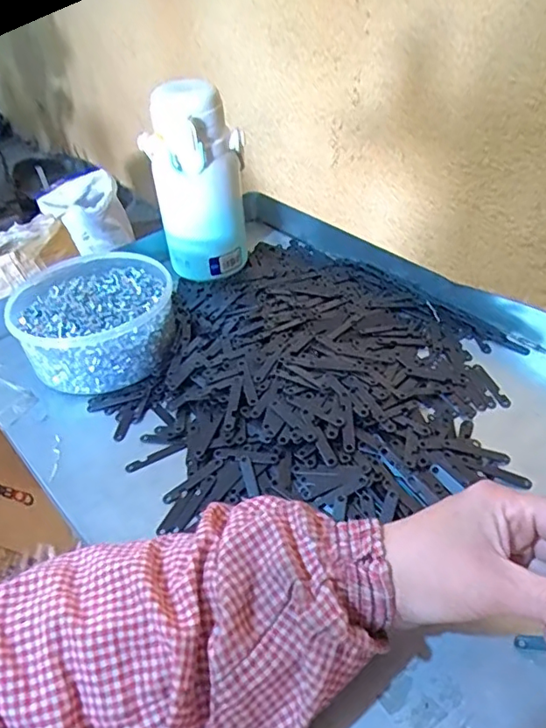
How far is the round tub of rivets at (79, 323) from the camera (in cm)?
56.3
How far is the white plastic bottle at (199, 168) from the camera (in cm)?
61.6
